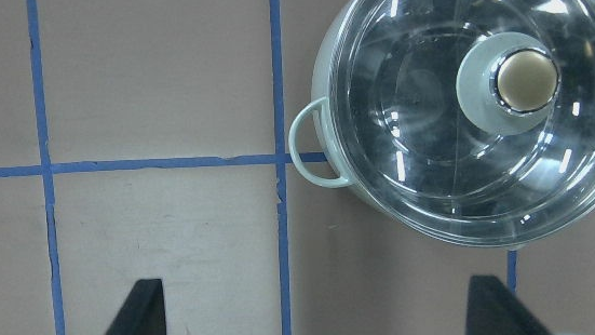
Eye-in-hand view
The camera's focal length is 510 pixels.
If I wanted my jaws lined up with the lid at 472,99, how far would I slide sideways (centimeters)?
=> 11.4 cm to the right.
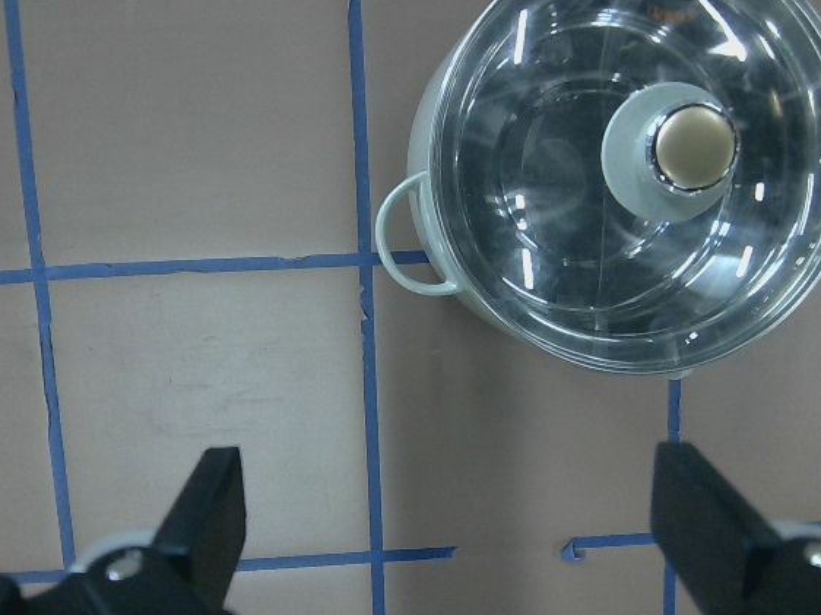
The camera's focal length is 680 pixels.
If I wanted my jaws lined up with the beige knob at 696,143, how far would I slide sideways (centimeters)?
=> 12.5 cm to the right.
